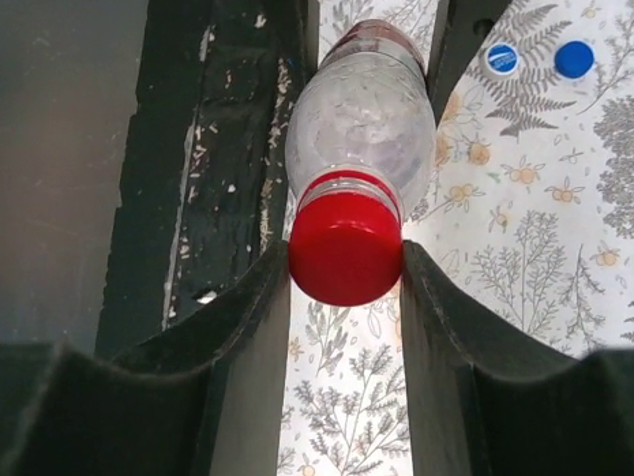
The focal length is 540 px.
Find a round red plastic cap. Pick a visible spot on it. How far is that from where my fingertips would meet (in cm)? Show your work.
Where the fingertips would meet: pixel (348, 253), depth ~ 14.9 cm
Round red plastic cap: pixel (345, 239), depth ~ 13.4 cm
Ahead = object depth - fingertip depth = 13.4 - 14.9 = -1.5 cm
Right of the fingertips ~ -0.1 cm
Down from the fingertips ~ -0.6 cm
Straight-line distance = sqrt(ahead**2 + right**2 + down**2) = sqrt((-1.5)**2 + (-0.1)**2 + (-0.6)**2) = 1.6 cm
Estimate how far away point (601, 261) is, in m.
0.438
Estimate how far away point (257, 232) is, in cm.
45.1
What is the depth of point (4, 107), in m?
0.464
